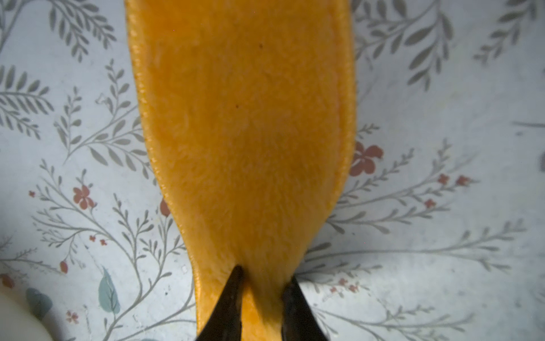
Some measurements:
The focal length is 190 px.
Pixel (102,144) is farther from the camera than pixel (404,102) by 2.2 centimetres.
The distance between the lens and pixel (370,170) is 7.7 centimetres.
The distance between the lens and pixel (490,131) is 6.8 centimetres.
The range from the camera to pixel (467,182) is 7.3 centimetres.
